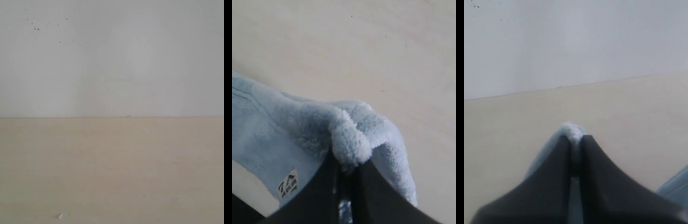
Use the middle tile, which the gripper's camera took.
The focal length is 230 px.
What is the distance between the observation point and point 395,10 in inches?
16.40

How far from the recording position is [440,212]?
0.31 metres

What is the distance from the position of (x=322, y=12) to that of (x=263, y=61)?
0.14m

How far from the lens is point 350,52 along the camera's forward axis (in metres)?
0.39

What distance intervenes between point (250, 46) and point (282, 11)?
0.09m

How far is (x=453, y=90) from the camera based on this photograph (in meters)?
0.36

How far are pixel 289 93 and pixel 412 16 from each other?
0.849ft

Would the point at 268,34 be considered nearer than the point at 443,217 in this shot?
No

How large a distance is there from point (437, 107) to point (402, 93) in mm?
57

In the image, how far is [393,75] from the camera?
370 mm

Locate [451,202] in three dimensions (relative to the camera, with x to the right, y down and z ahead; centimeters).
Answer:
(14.4, 12.1, 31.5)

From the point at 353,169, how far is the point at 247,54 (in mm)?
346

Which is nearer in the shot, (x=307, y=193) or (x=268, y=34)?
(x=307, y=193)

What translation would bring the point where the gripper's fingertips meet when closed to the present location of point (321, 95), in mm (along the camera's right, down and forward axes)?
(-36, -53, 235)

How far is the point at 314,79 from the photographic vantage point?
1.196 ft

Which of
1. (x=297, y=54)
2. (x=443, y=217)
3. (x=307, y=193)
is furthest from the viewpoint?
(x=297, y=54)

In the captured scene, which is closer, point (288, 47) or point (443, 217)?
point (443, 217)

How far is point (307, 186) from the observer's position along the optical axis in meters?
0.08

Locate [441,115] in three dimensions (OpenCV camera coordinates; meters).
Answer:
(0.148, 0.006, 0.350)

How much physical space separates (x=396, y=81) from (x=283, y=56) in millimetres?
189

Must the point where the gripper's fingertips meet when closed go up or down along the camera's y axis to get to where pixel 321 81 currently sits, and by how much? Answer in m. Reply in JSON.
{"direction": "up", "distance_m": 0.076}

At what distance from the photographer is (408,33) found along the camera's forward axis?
0.40m

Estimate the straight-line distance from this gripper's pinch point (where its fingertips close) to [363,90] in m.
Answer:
0.25

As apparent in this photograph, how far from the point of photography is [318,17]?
412 mm

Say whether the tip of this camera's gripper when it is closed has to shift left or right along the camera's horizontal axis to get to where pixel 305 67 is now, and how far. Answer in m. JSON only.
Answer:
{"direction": "left", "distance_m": 0.065}

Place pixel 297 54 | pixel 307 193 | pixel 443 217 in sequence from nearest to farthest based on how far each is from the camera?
pixel 307 193 < pixel 443 217 < pixel 297 54

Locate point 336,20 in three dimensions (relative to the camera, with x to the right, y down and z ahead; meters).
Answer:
(-0.013, -0.164, 0.409)
